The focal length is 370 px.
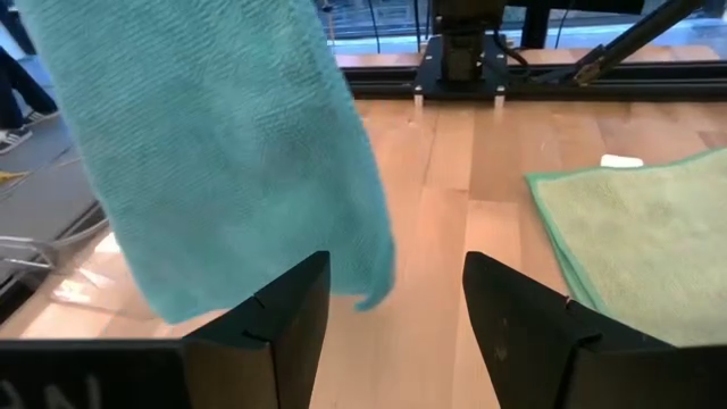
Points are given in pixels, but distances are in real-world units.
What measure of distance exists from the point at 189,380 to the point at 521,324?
62 mm

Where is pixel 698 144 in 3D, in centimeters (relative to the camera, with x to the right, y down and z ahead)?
(34.7, -6.6, 38.1)

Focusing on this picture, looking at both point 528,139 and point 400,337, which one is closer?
point 400,337

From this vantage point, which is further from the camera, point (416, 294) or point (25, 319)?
point (25, 319)

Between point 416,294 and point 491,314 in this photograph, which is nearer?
point 491,314

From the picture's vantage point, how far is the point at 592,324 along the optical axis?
0.207 ft

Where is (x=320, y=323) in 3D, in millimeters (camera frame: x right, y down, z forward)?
(-11, 28, 88)

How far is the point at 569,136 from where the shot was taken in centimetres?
41.9

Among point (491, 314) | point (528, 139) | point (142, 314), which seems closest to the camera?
point (491, 314)

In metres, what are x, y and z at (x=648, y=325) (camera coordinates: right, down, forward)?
(0.186, 0.078, 0.241)

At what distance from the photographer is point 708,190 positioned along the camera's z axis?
1.050 feet

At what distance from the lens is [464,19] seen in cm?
44.8

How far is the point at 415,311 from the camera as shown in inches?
11.04

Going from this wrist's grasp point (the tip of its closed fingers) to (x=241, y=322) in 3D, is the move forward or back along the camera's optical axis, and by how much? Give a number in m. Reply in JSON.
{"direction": "back", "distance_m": 0.045}

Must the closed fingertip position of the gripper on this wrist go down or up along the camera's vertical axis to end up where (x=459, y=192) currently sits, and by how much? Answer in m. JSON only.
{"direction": "up", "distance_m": 0.035}

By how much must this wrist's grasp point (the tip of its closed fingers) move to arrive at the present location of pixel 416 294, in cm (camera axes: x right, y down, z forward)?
(2.9, 5.0, 18.2)

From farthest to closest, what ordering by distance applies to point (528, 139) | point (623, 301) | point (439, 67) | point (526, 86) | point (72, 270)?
1. point (439, 67)
2. point (526, 86)
3. point (528, 139)
4. point (72, 270)
5. point (623, 301)

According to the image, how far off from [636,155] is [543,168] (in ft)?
0.32

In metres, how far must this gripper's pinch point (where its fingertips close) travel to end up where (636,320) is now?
0.23

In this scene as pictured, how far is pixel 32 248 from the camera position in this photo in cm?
35.4

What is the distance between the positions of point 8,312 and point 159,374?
422 millimetres

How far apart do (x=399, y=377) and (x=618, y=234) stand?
21.5cm

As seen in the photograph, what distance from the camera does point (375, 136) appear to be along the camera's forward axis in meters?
0.47

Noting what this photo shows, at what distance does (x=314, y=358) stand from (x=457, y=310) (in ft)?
0.70

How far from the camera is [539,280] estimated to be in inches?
11.31

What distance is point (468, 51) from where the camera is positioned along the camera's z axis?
0.47 m

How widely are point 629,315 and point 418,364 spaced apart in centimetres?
14.8
